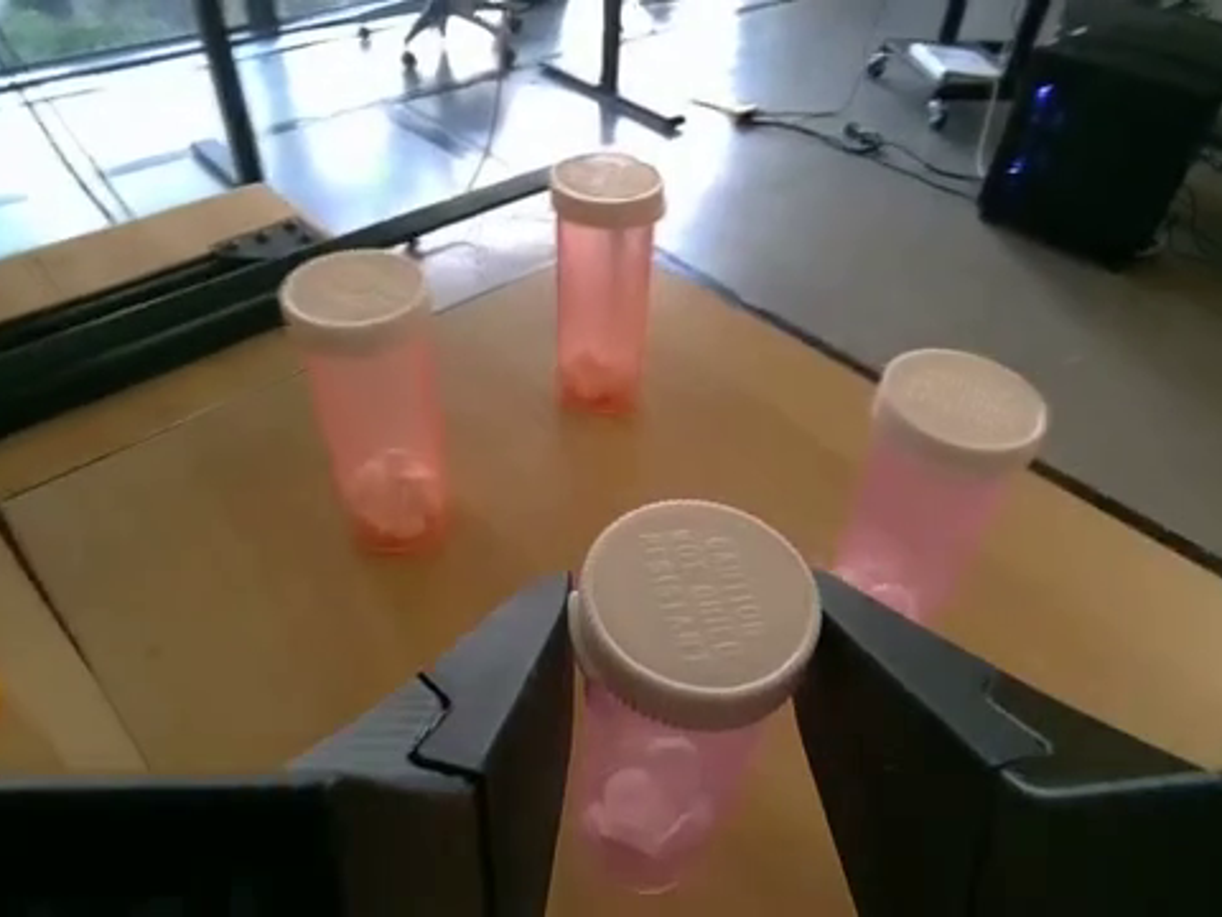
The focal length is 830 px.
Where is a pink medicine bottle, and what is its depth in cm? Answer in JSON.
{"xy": [607, 187], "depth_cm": 18.6}
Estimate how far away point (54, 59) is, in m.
2.943
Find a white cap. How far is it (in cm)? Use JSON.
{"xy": [696, 589], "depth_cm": 8.8}
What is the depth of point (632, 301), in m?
0.205
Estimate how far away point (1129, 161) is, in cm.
218.7
